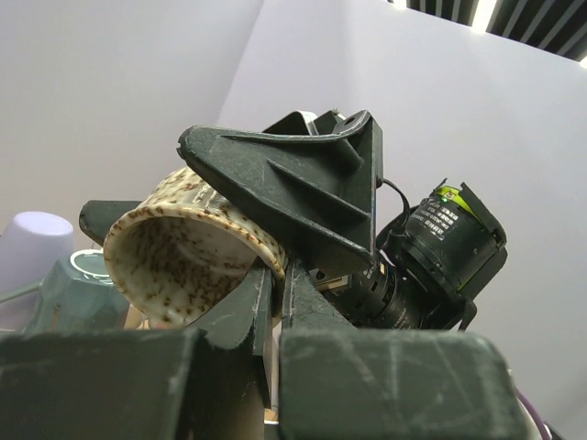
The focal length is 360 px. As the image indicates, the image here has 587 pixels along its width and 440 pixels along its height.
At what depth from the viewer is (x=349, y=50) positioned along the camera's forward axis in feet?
2.458

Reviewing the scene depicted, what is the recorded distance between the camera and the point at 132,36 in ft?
1.938

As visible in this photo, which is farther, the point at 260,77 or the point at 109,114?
the point at 260,77

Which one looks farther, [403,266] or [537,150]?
[537,150]

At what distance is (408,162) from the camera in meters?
0.727

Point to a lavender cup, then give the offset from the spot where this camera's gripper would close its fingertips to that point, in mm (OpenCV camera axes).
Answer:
(36,243), offset (-243, 1, 190)

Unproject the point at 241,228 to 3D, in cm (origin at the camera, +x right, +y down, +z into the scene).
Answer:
(-1.9, 0.1, 12.2)

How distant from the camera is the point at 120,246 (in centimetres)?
13.8

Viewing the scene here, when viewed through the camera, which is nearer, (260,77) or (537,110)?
(537,110)

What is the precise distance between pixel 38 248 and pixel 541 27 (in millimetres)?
3285

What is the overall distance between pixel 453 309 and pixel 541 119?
57.3 cm

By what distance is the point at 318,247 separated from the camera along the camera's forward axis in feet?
0.446

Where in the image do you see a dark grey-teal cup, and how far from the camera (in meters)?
[78,289], 0.301 meters

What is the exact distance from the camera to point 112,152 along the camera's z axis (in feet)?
2.182

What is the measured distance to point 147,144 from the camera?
72.7cm

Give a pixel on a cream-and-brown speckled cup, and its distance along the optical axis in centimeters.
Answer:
(179, 253), 16.7 centimeters

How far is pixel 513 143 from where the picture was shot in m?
0.660

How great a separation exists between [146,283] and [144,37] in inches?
23.78

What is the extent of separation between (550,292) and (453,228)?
0.583 meters

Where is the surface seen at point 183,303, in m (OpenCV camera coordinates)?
(-0.052, 0.036, 0.164)
